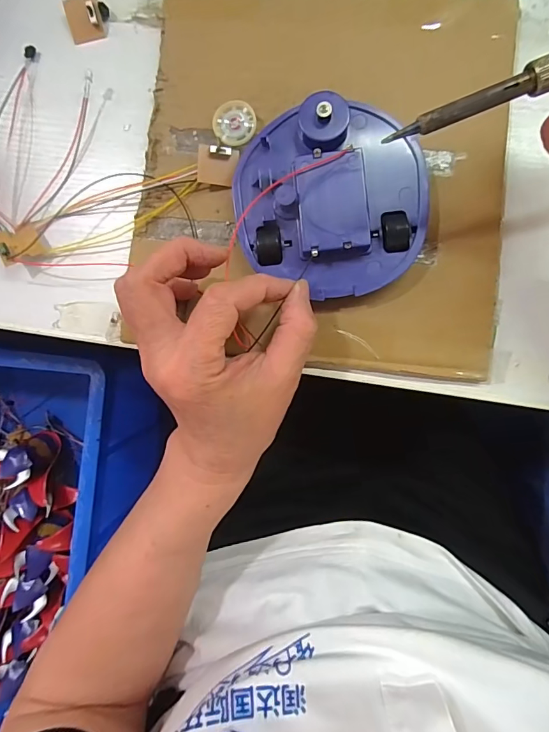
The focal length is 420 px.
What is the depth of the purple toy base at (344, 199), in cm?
23.5
